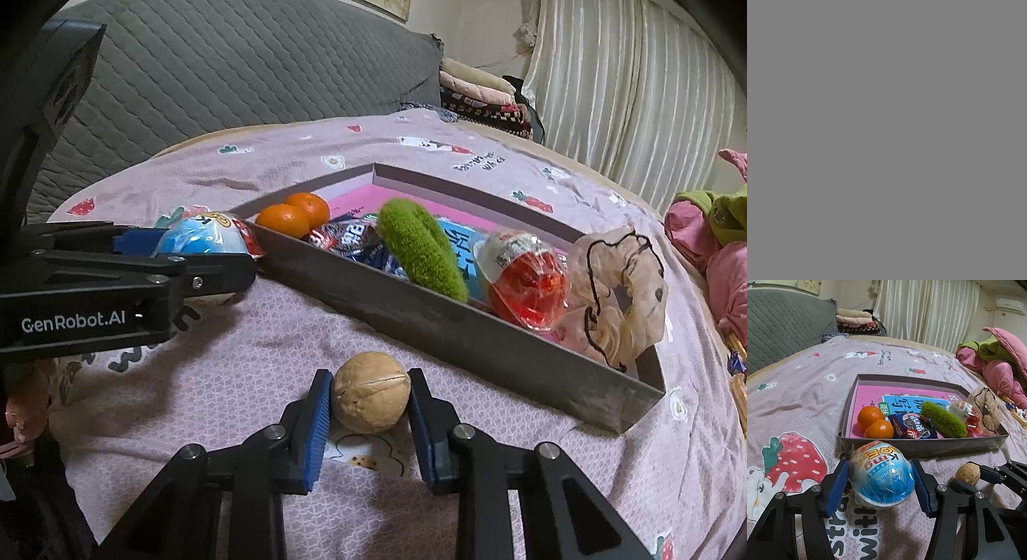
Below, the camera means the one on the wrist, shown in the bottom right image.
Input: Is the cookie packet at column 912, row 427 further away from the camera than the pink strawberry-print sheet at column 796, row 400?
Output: No.
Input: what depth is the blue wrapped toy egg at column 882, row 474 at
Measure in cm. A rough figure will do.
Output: 8 cm.
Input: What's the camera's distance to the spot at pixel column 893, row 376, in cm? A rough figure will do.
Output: 33 cm.
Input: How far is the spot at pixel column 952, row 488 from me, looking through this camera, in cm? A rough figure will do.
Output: 14 cm.
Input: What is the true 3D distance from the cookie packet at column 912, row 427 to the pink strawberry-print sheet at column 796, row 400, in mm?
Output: 244 mm.
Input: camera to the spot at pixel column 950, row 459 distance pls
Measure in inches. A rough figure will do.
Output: 7 in.
